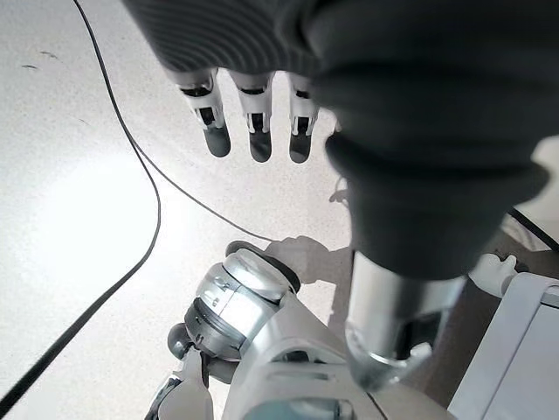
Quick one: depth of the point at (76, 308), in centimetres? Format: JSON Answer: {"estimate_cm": 56.1}
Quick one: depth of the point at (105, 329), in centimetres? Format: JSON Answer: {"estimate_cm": 57.0}
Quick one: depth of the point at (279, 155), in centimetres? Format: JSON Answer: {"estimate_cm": 66.6}
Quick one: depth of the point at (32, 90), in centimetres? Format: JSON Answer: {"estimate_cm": 57.2}
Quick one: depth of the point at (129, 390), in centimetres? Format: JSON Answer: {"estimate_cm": 57.1}
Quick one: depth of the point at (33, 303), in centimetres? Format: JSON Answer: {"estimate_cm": 54.6}
